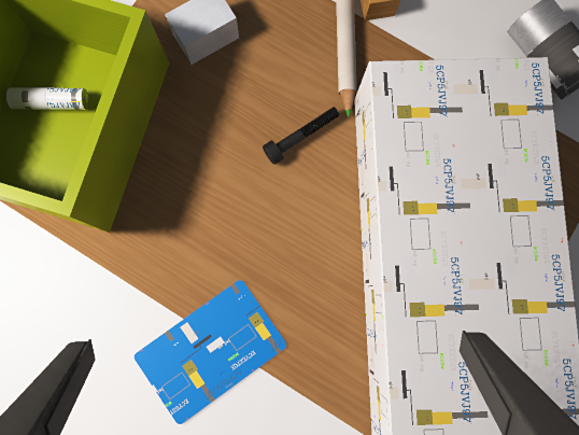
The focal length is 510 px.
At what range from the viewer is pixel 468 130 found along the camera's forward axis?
0.29 m

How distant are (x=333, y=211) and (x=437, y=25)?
0.513 ft

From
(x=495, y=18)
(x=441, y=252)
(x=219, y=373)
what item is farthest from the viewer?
(x=495, y=18)

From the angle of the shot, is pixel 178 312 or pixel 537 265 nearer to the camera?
pixel 537 265

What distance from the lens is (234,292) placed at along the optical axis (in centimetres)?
33.4

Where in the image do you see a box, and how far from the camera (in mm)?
(461, 253), 283 mm

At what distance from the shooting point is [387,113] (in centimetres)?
29.5

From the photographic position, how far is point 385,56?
0.36 meters

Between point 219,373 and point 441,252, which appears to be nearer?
point 441,252

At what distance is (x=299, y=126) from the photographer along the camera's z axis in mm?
354

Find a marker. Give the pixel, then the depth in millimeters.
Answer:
(346,38), 352 millimeters

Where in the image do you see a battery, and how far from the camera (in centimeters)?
(47, 98), 33.6 centimeters

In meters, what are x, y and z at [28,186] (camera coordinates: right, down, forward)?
(-0.176, -0.021, 0.340)

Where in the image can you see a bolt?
(298, 136)

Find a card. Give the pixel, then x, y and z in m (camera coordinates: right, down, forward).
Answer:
(210,351), at (-0.051, 0.087, 0.327)

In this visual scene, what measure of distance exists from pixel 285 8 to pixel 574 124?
219mm

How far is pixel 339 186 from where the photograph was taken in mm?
348

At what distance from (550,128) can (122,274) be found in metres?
0.28

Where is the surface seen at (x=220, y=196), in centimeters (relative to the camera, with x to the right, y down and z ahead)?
(-4.7, -1.4, 34.5)

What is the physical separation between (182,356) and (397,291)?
0.479 ft

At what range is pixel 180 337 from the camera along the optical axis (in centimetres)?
32.8

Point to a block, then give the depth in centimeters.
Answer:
(203, 25), 33.7 centimeters

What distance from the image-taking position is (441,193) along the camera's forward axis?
11.35 inches
